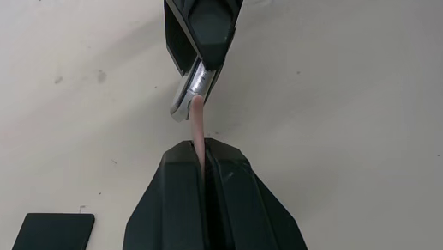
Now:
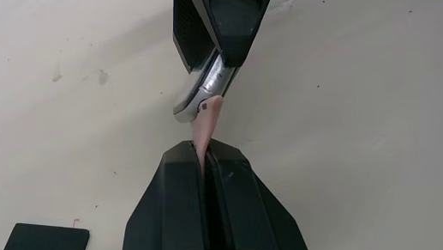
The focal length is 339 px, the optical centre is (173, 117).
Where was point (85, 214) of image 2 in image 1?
[90, 201]
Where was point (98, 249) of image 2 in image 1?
[102, 231]
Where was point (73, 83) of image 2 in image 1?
[74, 84]
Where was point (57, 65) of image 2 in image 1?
[59, 69]
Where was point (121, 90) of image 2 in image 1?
[119, 88]
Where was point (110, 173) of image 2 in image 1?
[112, 163]
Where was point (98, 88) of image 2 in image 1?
[97, 87]
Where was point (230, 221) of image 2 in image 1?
on the gripper
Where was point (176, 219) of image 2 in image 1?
on the gripper
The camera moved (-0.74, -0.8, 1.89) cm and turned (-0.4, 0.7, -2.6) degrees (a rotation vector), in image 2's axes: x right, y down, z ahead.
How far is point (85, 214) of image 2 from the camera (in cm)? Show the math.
Match in image 1: (90, 201)
Lens distortion: small
Corrected for the turn = (90, 201) rotated by (0.4, -0.7, 2.6) degrees = (82, 195)
Parallax in y = 195 - 214 = -19 px
Pixels from centre = 195 - 117 = 78 px
Depth = (focal length * move down - pixels from centre * move ahead) / parallax = (339 * (-0.8) - 78 * 1.89) / (-19) = (-271.2 - 147.42) / (-19) = -418.62 / (-19) = 22.0 cm
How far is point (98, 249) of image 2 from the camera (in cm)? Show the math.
Match in image 1: (102, 231)
Lens distortion: small
Corrected for the turn = (102, 231) rotated by (0.4, -0.7, 2.6) degrees = (93, 225)
Parallax in y = 225 - 249 = -24 px
Pixels from centre = 225 - 117 = 108 px
Depth = (focal length * move down - pixels from centre * move ahead) / parallax = (339 * (-0.8) - 108 * 1.89) / (-24) = (-271.2 - 204.12) / (-24) = -475.32 / (-24) = 19.8 cm
